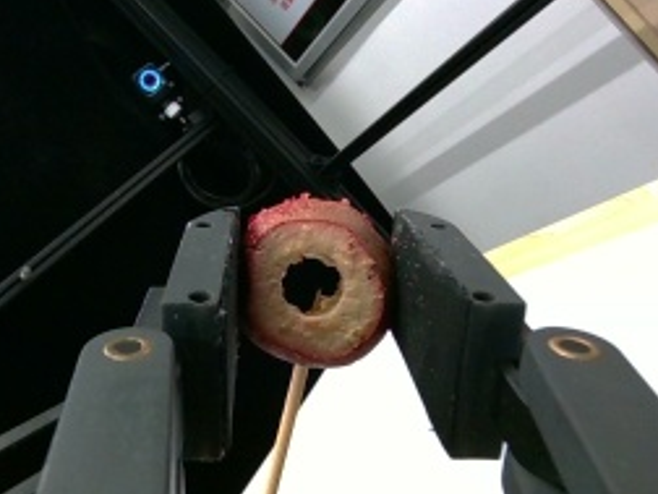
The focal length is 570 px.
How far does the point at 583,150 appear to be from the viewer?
1442 mm

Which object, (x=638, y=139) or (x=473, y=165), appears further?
(x=473, y=165)

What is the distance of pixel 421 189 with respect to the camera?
172.6 centimetres

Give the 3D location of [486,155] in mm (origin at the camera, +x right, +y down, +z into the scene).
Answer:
(420, -247, 1567)

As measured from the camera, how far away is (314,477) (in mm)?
445

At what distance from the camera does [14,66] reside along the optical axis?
121.7 cm

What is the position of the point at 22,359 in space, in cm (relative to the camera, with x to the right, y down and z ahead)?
(-62.1, 22.9, 109.4)

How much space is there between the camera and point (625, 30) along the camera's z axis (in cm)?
127.6

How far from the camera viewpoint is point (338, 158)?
1.486m

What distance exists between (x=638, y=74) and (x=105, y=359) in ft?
4.816

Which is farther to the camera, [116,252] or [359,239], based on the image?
[116,252]

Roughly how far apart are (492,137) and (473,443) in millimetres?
1537

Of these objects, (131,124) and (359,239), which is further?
(131,124)

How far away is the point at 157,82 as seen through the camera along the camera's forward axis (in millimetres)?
1419

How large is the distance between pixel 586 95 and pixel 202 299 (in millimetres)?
1471

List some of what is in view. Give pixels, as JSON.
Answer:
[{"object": "red fruit ring", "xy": [317, 283]}]

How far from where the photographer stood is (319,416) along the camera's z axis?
0.530 m

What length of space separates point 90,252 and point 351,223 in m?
1.240
